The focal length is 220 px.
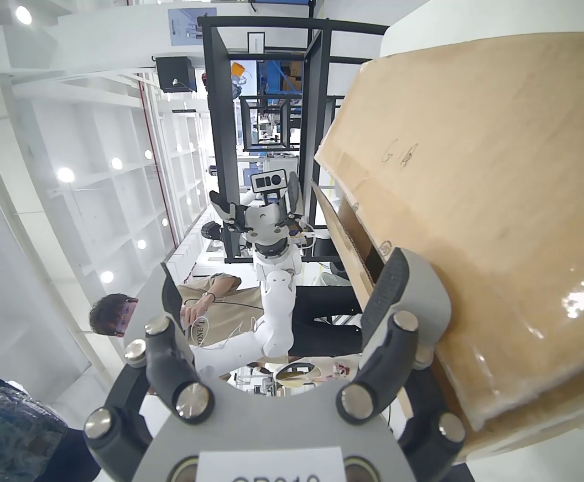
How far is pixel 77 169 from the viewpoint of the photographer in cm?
310.4

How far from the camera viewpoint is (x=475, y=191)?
90 mm

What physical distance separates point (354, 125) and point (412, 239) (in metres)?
0.15

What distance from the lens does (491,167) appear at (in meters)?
0.09

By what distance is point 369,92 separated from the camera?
20.8 cm

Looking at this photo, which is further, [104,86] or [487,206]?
[104,86]

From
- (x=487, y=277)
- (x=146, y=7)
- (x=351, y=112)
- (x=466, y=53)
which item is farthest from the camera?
(x=146, y=7)

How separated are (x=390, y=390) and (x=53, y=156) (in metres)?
4.31

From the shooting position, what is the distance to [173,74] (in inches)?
116.77

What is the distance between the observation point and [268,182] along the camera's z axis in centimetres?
40.2

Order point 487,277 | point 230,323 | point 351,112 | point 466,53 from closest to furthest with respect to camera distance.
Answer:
point 487,277 → point 466,53 → point 351,112 → point 230,323

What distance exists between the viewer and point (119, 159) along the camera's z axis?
388.2cm

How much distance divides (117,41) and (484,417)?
14.050ft

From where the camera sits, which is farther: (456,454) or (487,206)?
(487,206)

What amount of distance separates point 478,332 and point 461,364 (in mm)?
13

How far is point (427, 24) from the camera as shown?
0.34 metres

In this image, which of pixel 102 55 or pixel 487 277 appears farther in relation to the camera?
pixel 102 55

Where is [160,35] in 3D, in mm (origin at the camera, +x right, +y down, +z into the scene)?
(-1670, -2637, 2649)

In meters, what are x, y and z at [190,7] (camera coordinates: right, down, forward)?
(-1.249, -2.963, 2.568)

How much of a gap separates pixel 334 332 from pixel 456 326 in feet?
2.83

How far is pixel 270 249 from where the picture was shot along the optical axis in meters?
0.40

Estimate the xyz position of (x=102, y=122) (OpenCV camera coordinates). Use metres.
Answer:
(-3.119, -1.938, 3.485)

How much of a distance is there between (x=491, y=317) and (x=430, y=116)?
114 millimetres
